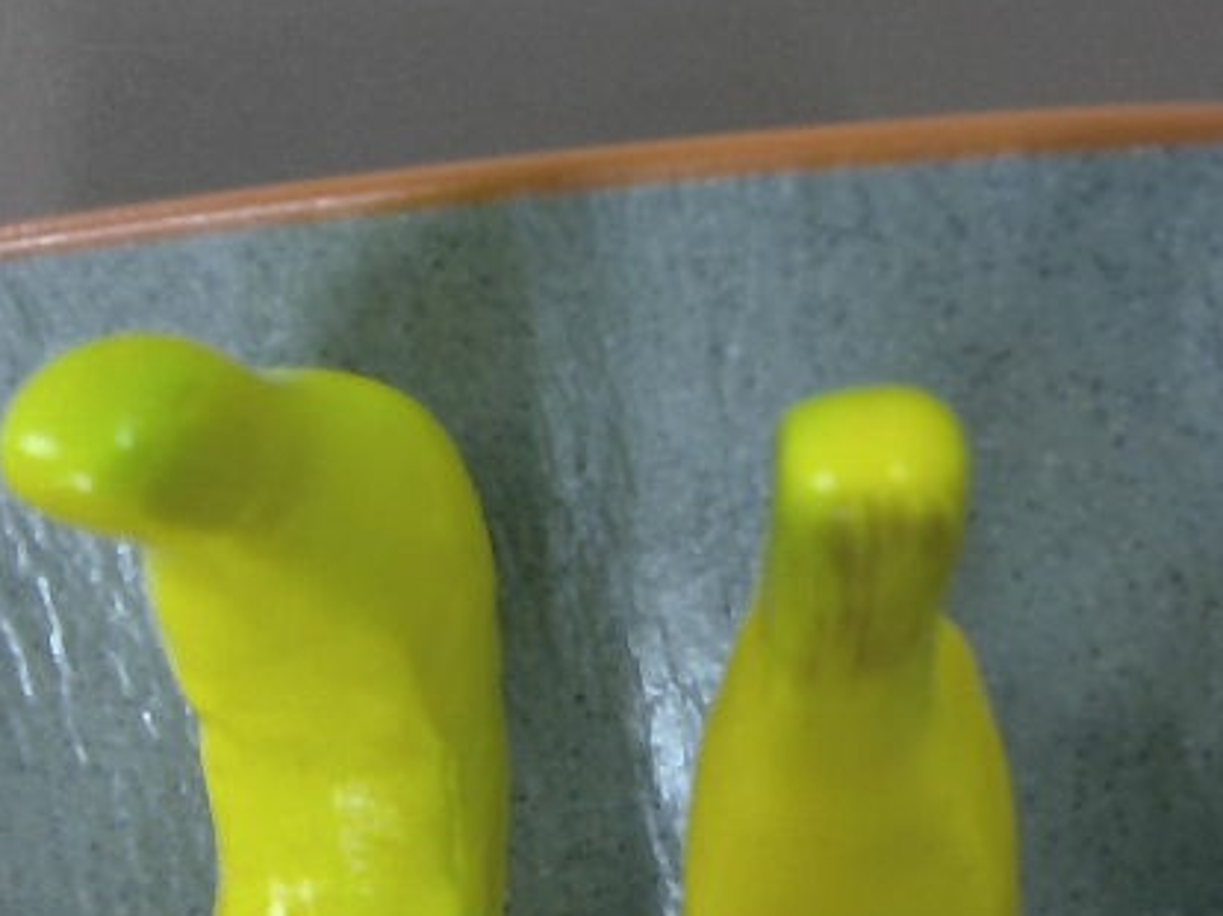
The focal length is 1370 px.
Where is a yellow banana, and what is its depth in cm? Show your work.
Pixel: (847, 835)
Edges: (708, 728), (997, 728)
Apparent size = 997 - 708 = 289 px
True size ≈ 2.6 cm
Distance from the camera = focal length × true size / apparent size = 1370 × 2.6 / 289 = 12.3 cm
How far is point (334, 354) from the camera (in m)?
0.160
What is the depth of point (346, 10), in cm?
21.3
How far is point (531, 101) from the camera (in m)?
0.210
